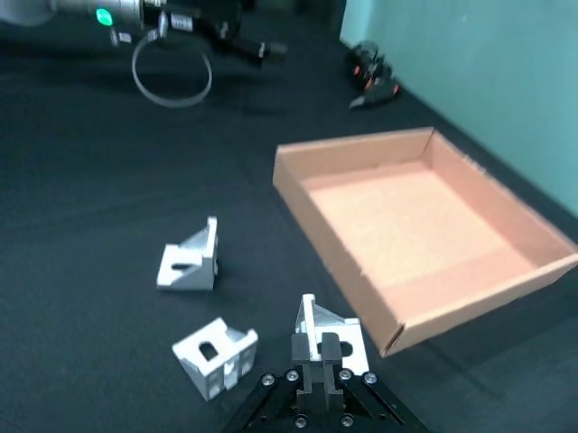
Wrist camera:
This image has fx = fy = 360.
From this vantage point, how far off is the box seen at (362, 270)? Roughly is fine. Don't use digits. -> Twenty-five centimetres
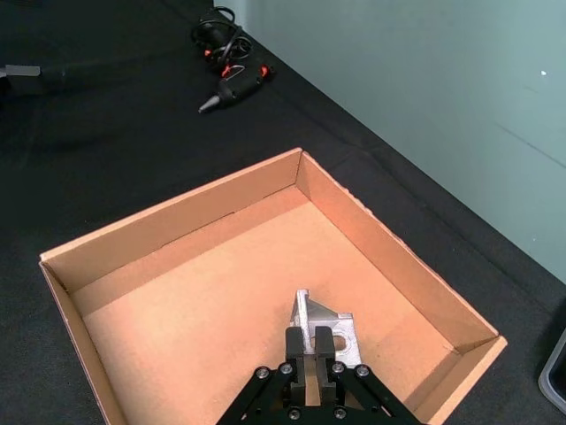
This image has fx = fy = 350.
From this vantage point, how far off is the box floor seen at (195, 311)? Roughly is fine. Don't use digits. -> Twenty-three centimetres
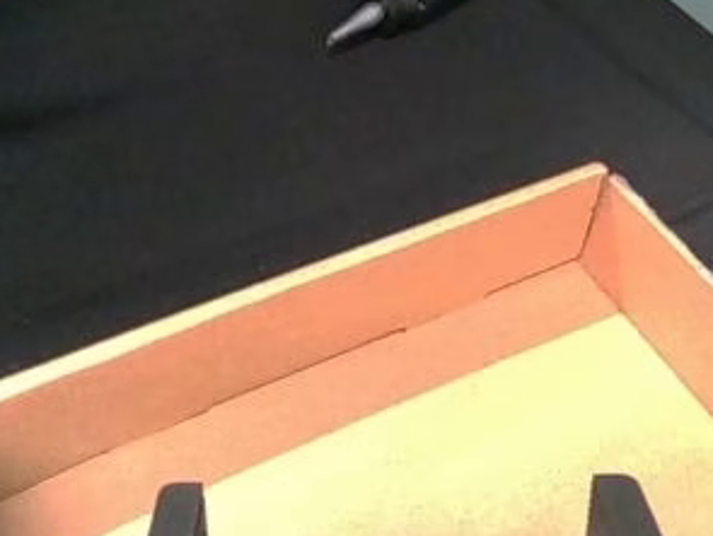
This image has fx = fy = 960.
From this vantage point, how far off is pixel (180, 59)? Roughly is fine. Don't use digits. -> Thirty-seven centimetres
